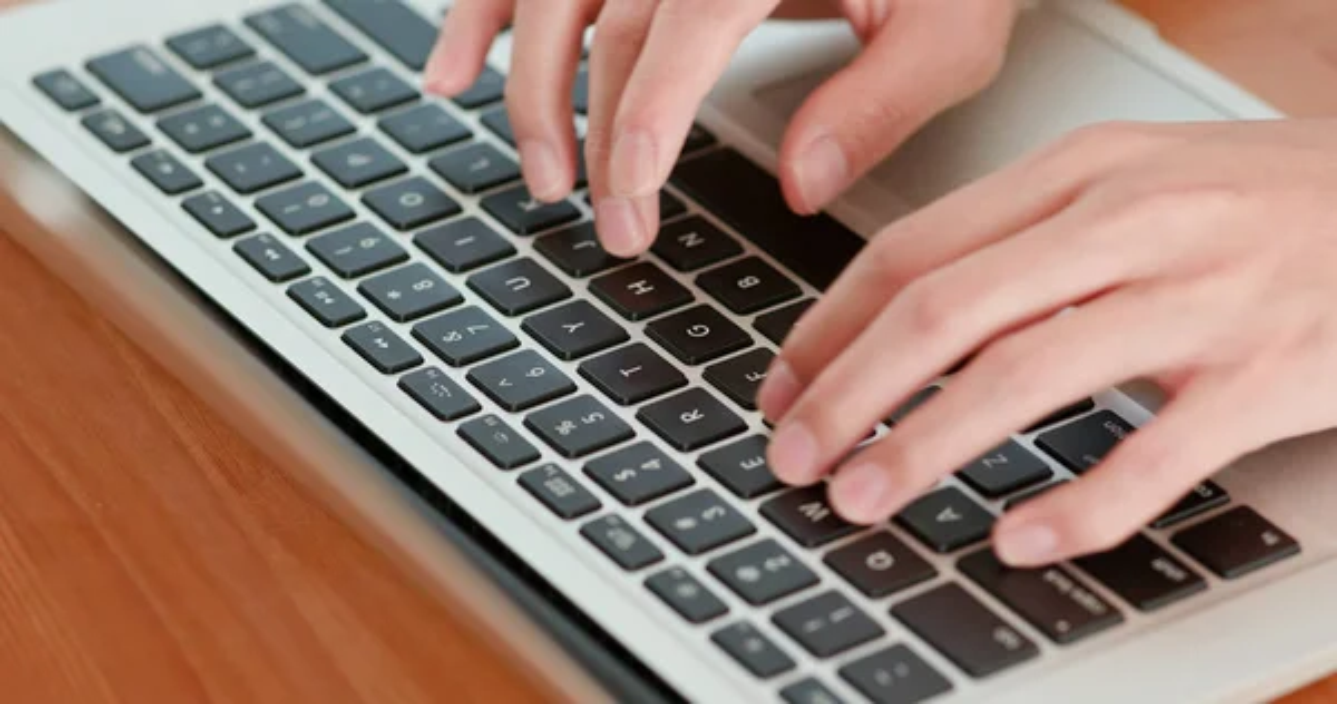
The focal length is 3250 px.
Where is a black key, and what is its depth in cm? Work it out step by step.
Position in the image: (767, 214)
Edge pixels: (687, 161), (843, 266)
Span in pixels = √((843 − 687)² + (266 − 161)²) = 188 px
Physical span ≈ 4.9 cm
Distance from the camera = focal length × physical span ÷ span in pixels = 3250 × 4.9 ÷ 188 = 84.7 cm
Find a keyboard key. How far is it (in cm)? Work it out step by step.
Position in the image: (965, 631)
Edge pixels: (901, 602), (1026, 660)
Span in pixels = √((1026 − 901)² + (660 − 602)²) = 138 px
Physical span ≈ 2.9 cm
Distance from the camera = focal length × physical span ÷ span in pixels = 3250 × 2.9 ÷ 138 = 68.3 cm
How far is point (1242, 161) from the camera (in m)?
0.76
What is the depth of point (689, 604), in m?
0.69
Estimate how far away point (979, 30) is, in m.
0.88
